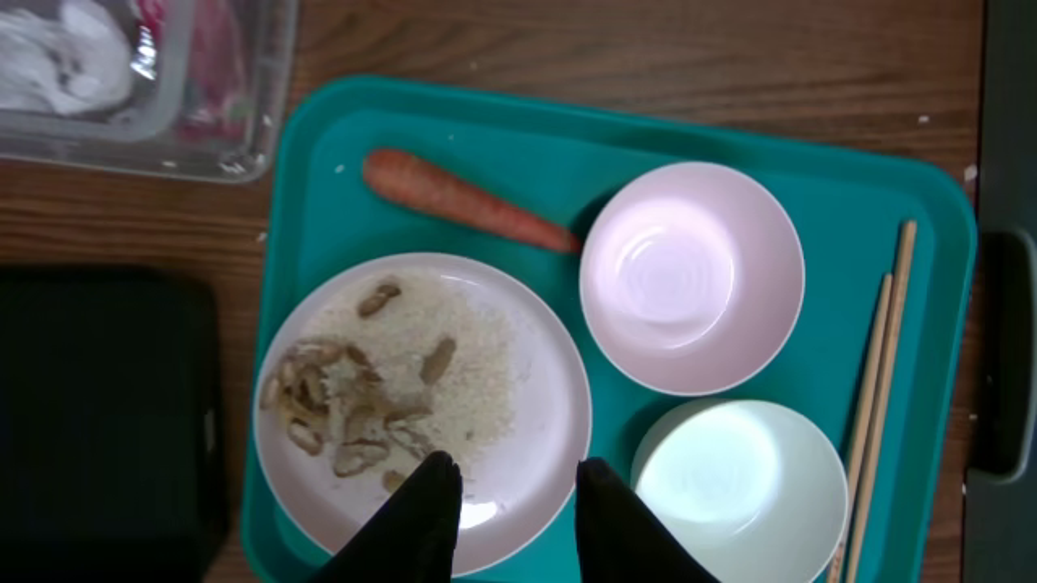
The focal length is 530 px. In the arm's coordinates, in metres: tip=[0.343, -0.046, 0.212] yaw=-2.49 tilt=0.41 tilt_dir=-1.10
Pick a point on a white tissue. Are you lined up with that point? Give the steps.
White tissue: at (67, 73)
Spot straight below the gripper: (489, 332)
Gap right in the picture ≈ -0.206 m
Gap up in the picture ≈ 0.128 m
Picture right, in the arm's axes = (cos(yaw), sin(yaw)) = (cos(-2.49), sin(-2.49)) = (-0.795, -0.606)
Picture up, in the arm's axes = (-sin(yaw), cos(yaw)) = (0.606, -0.795)
Move = gap right * picture right + gap up * picture up = -0.206 * (-0.795, -0.606) + 0.128 * (0.606, -0.795) = (0.241, 0.023) m
Target = tip + move = (0.343, -0.046) + (0.241, 0.023) = (0.584, -0.023) m
Length of the move = sqrt(0.241^2 + 0.023^2) = 0.242 m
Lined up (within 0.02 m)? 0.242 >= 0.02, so no
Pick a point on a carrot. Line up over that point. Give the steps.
Carrot: at (412, 183)
Spot straight below the gripper: (489, 332)
Gap right in the picture ≈ -0.042 m
Gap up in the picture ≈ 0.081 m
Picture right, in the arm's axes = (cos(yaw), sin(yaw)) = (cos(-2.49), sin(-2.49)) = (-0.795, -0.606)
Picture up, in the arm's axes = (-sin(yaw), cos(yaw)) = (0.606, -0.795)
Move = gap right * picture right + gap up * picture up = -0.042 * (-0.795, -0.606) + 0.081 * (0.606, -0.795) = (0.082, -0.039) m
Target = tip + move = (0.343, -0.046) + (0.082, -0.039) = (0.425, -0.085) m
Length of the move = sqrt(0.082^2 + (-0.039)^2) = 0.091 m
Lined up before moving (within 0.02 m)? 0.091 >= 0.02, so no
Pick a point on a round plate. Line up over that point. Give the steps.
Round plate: at (524, 470)
Spot straight below the gripper: (489, 332)
Gap right in the picture ≈ 0.021 m
Gap up in the picture ≈ -0.084 m
Picture right, in the arm's axes = (cos(yaw), sin(yaw)) = (cos(-2.49), sin(-2.49)) = (-0.795, -0.606)
Picture up, in the arm's axes = (-sin(yaw), cos(yaw)) = (0.606, -0.795)
Move = gap right * picture right + gap up * picture up = 0.021 * (-0.795, -0.606) + (-0.084) * (0.606, -0.795) = (-0.068, 0.054) m
Target = tip + move = (0.343, -0.046) + (-0.068, 0.054) = (0.275, 0.008) m
Length of the move = sqrt((-0.068)^2 + 0.054^2) = 0.087 m
Lined up before moving (within 0.02 m)? 0.087 >= 0.02, so no
